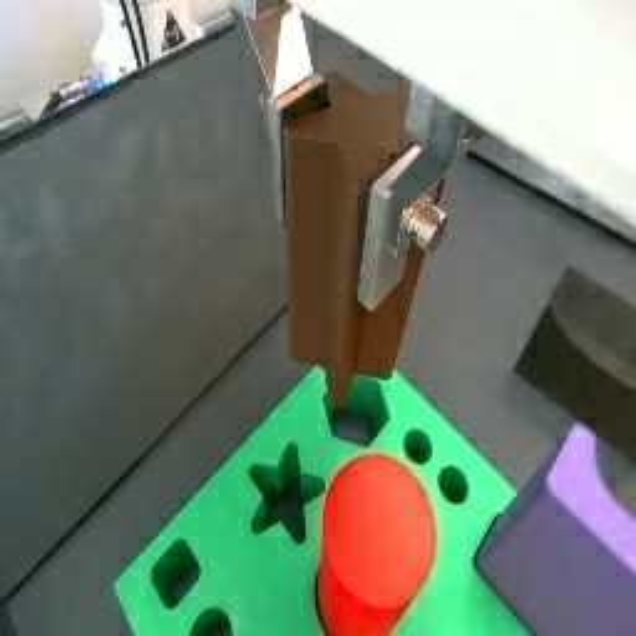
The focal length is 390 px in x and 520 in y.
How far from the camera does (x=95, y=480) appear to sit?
31.7 cm

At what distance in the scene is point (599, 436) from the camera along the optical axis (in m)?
0.350

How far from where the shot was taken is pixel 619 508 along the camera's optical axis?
0.563 ft

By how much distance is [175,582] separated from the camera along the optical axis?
11.10 inches

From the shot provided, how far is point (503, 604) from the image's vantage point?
0.242 meters

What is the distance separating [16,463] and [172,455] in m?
0.113

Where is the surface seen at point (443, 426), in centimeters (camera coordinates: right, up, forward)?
(10.4, -6.2, 30.2)

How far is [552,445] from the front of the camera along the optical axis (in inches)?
13.68

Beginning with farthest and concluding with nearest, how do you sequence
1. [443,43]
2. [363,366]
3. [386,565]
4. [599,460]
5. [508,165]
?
1. [508,165]
2. [599,460]
3. [363,366]
4. [386,565]
5. [443,43]

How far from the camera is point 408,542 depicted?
16.4 centimetres

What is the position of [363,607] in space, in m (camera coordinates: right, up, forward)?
(0.022, -0.088, 0.158)

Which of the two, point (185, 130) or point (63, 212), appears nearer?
point (63, 212)

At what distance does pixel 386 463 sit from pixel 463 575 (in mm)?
120

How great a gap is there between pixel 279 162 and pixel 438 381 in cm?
29.4

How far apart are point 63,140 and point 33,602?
0.880 feet

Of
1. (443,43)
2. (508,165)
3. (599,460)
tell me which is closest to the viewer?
(443,43)

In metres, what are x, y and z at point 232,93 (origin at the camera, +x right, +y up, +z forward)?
(-0.079, 0.171, 0.389)

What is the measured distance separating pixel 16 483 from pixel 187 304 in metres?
0.165

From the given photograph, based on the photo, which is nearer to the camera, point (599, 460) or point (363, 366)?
point (363, 366)

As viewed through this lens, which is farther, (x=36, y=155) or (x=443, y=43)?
(x=36, y=155)

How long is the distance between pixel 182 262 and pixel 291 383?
0.134 meters

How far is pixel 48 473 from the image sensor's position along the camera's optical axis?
30.0 cm

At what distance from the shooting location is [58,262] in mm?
307
